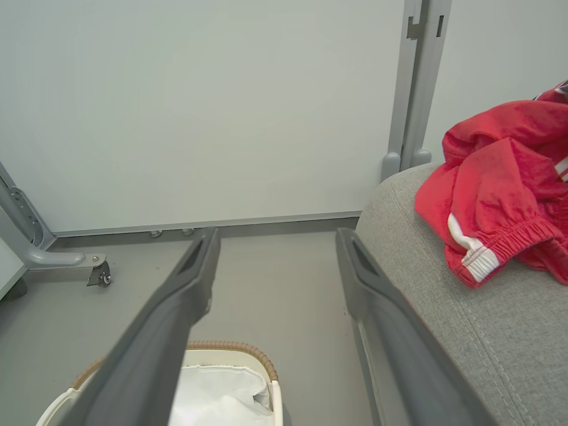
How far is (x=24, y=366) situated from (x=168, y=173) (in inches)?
20.52

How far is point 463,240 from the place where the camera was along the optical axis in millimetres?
233

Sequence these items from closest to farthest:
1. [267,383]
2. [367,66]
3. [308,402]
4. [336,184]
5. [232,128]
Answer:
[267,383], [308,402], [367,66], [232,128], [336,184]

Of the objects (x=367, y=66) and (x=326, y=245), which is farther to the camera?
(x=326, y=245)

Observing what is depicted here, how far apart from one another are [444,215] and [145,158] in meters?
0.64

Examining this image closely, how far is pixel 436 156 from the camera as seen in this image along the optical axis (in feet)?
2.25

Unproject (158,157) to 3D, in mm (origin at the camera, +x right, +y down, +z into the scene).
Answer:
(-301, -132, 673)

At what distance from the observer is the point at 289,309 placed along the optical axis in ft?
2.07

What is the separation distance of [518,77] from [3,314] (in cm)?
130.3

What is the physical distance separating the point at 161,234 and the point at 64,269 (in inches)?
10.81

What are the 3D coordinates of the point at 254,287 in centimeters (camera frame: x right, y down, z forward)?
(-7.2, 17.8, 69.0)

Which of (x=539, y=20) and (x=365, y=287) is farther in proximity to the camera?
(x=539, y=20)

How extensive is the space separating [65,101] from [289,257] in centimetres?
63.1

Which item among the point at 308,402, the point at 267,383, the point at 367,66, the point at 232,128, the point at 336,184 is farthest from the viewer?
the point at 336,184

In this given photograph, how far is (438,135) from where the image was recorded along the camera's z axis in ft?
2.16

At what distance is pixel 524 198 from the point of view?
0.712ft

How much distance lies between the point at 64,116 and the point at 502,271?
808 mm

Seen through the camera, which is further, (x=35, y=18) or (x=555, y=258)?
(x=35, y=18)

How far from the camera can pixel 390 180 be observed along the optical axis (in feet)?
1.40

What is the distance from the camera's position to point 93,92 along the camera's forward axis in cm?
58.2

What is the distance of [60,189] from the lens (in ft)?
2.35

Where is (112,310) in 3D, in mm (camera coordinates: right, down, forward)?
(-411, 235, 665)

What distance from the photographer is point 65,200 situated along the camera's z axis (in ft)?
2.42
